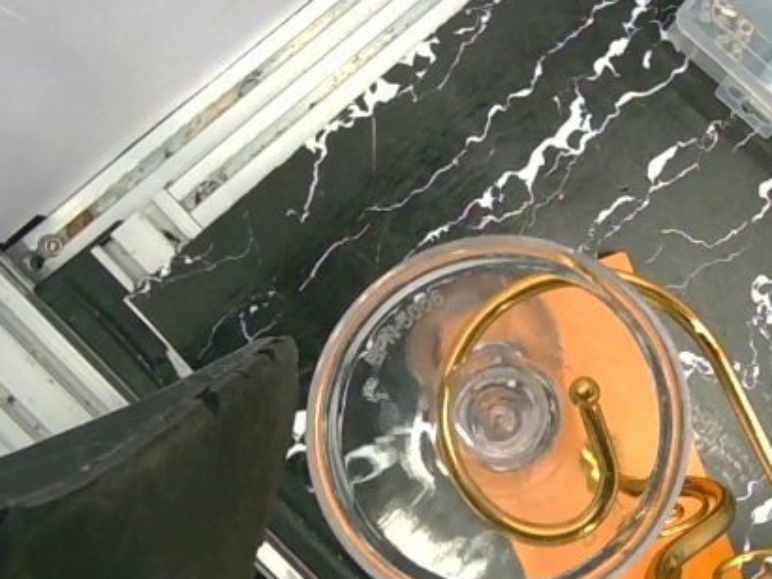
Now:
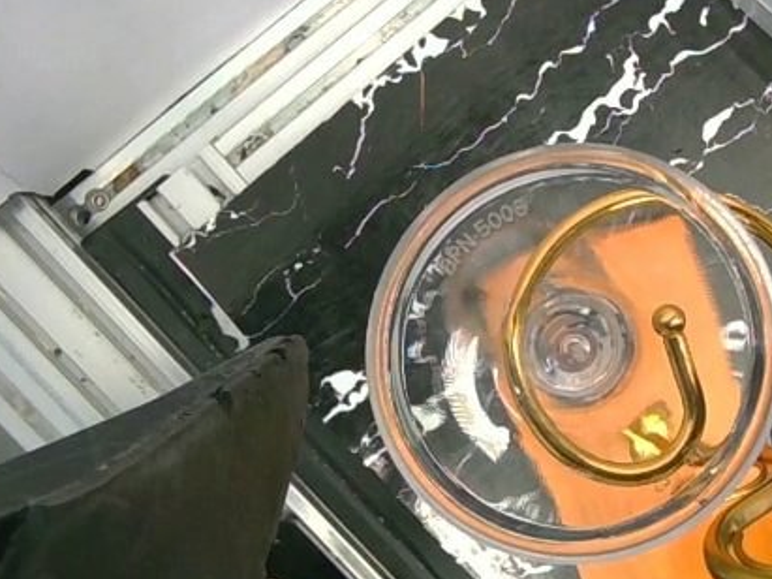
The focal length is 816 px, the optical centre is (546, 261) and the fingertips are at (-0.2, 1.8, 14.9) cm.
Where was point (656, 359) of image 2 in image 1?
[576, 426]
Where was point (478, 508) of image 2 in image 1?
[409, 569]
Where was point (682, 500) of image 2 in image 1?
[607, 553]
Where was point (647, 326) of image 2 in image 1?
[567, 395]
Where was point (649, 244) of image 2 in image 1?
[576, 310]
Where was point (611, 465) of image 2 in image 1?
[534, 527]
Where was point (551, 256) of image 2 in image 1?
[476, 334]
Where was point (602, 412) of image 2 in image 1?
[526, 477]
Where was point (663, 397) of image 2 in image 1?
[586, 457]
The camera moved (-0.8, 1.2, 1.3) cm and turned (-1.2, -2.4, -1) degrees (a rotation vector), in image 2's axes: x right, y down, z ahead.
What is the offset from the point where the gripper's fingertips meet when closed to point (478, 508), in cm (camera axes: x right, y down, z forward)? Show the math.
In image 1: (409, 569)
Lens distortion: small
Without the rotation = (409, 569) rotated by (1.2, 2.4, 1) degrees = (440, 546)
Disparity in x = 440 - 478 = -38 px
Pixels from centre = 440 - 546 = -106 px
Depth = (focal length * move right - pixels from centre * move ahead) / disparity = (816 * (-0.8) - (-106) * 1.3) / (-38) = (-652.8 - (-137.8)) / (-38) = -515 / (-38) = 13.6 cm
Right of the camera = (x - centre x) * depth / focal length = (478 - 546) * 13.6 / 816 = -1.1 cm
Down from the camera = (y - centre y) * depth / focal length = (508 - 261) * 13.6 / 816 = 4.1 cm
From the fingertips = (right, down, depth) - fingertips = (-1.1, 4.1, 13.6) - (-0.2, 1.8, 14.9) = (-0.9, 2.3, -1.3) cm
Between the fingers? maybe
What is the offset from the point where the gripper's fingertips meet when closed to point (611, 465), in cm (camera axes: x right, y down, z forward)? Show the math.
In image 1: (534, 527)
Lens distortion: small
Without the rotation = (534, 527) rotated by (1.2, 2.4, 1) degrees = (564, 508)
Disparity in x = 564 - 611 = -47 px
Pixels from centre = 564 - 546 = 18 px
Depth = (focal length * move right - pixels from centre * move ahead) / disparity = (816 * (-0.8) - 18 * 1.3) / (-47) = (-652.8 - 23.4) / (-47) = -676.2 / (-47) = 14.4 cm
Right of the camera = (x - centre x) * depth / focal length = (611 - 546) * 14.4 / 816 = 1.1 cm
Down from the camera = (y - centre y) * depth / focal length = (465 - 261) * 14.4 / 816 = 3.6 cm
From the fingertips = (right, down, depth) - fingertips = (1.1, 3.6, 14.4) - (-0.2, 1.8, 14.9) = (1.3, 1.8, -0.5) cm
Between the fingers? yes
